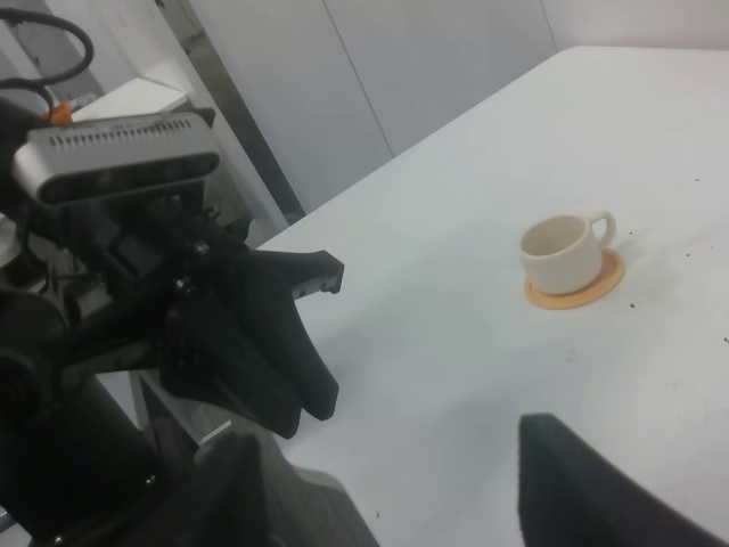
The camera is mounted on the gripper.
To remove the cup from the shot by discarding one half, right or left, which half goes?
right

If a curtain were drawn across the photo starting from the left edge, would the cup be hidden before the centre is?
no

